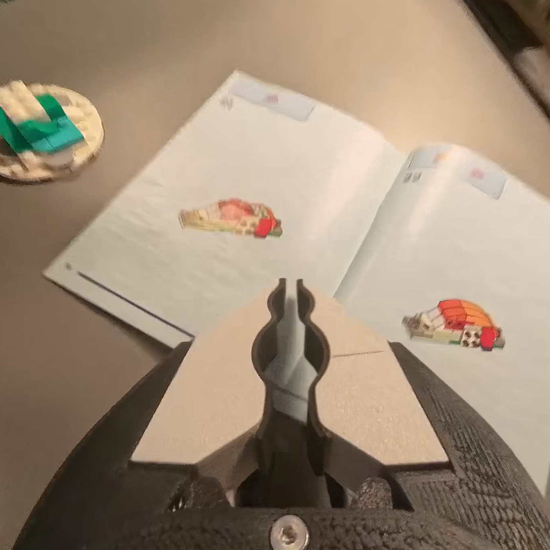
Prompt: What depth does the camera see the point at (x=169, y=307) at?
Response: approx. 15.7 centimetres

Prompt: What distance is the point at (x=418, y=127) from the camera at?
Response: approx. 22.6 centimetres

Prompt: Give me the range from the camera to the point at (x=509, y=22).
Response: approx. 28.9 centimetres

Prompt: How far away from the viewer does the point at (x=519, y=420) sit?
Response: approx. 13.9 centimetres

Prompt: Work out how far the point at (x=265, y=354) is from the camera's viewpoint.
Response: approx. 10.1 centimetres

Prompt: distance from the point at (x=169, y=307) to the point at (x=418, y=127)?
Response: approx. 19.8 centimetres

